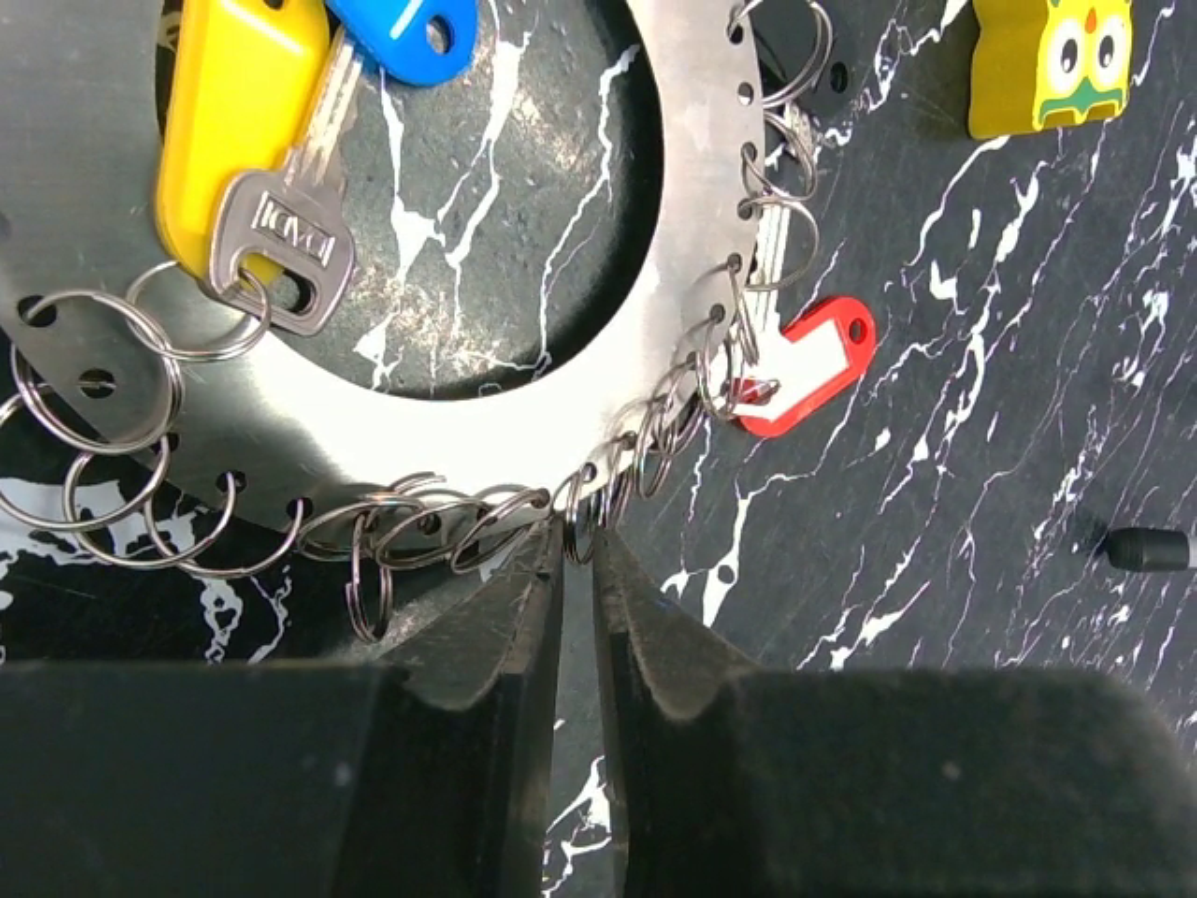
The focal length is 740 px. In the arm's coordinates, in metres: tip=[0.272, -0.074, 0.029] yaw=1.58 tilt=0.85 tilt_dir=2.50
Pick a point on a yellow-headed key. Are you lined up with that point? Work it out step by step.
Yellow-headed key: pixel (251, 57)
Going straight down, the gripper lands at: (566, 539)
Offset right in the image ≈ -0.054 m
Offset up in the image ≈ 0.083 m
Image right, in the arm's axes = (cos(yaw), sin(yaw)) = (cos(1.58), sin(1.58)) = (-0.009, 1.000)
Image up, in the arm's axes = (-sin(yaw), cos(yaw)) = (-1.000, -0.009)
Move = offset right * image right + offset up * image up = -0.054 * (-0.009, 1.000) + 0.083 * (-1.000, -0.009) = (-0.083, -0.055) m
Goal = tip + move = (0.272, -0.074) + (-0.083, -0.055) = (0.189, -0.129) m
Length of the move = sqrt((-0.083)^2 + (-0.055)^2) = 0.100 m
Lined up (within 0.02 m)? 0.100 >= 0.02, so no
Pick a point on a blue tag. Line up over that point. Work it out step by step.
Blue tag: pixel (421, 38)
Going straight down, the gripper lands at: (566, 539)
Offset right in the image ≈ -0.028 m
Offset up in the image ≈ 0.089 m
Image right, in the arm's axes = (cos(yaw), sin(yaw)) = (cos(1.58), sin(1.58)) = (-0.009, 1.000)
Image up, in the arm's axes = (-sin(yaw), cos(yaw)) = (-1.000, -0.009)
Move = offset right * image right + offset up * image up = -0.028 * (-0.009, 1.000) + 0.089 * (-1.000, -0.009) = (-0.089, -0.029) m
Goal = tip + move = (0.272, -0.074) + (-0.089, -0.029) = (0.183, -0.103) m
Length of the move = sqrt((-0.089)^2 + (-0.029)^2) = 0.094 m
Lined up already (within 0.02 m)? 0.094 >= 0.02, so no
